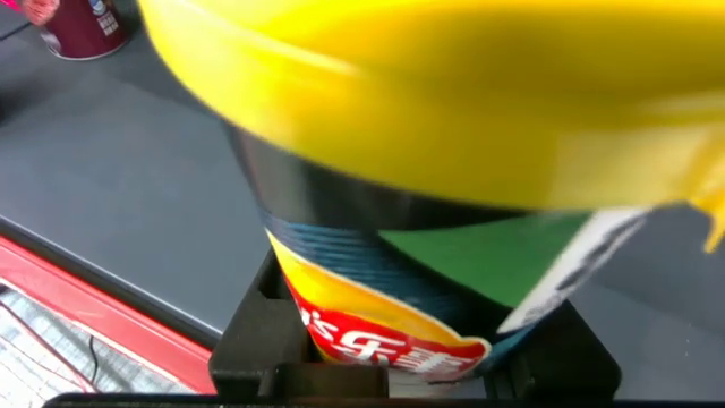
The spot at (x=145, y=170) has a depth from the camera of 27.0 centimetres.
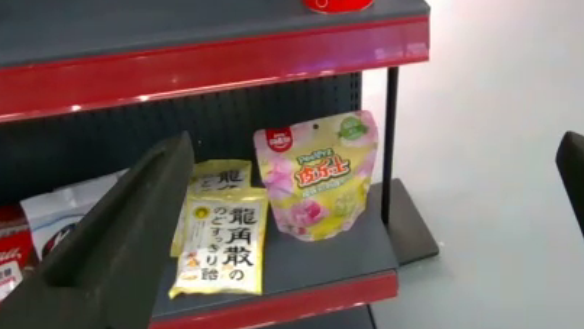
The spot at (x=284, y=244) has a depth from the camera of 76.1 centimetres.
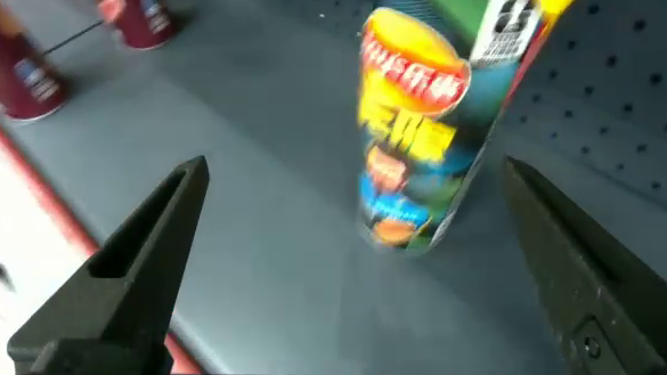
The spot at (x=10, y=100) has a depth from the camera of 31.2 centimetres.
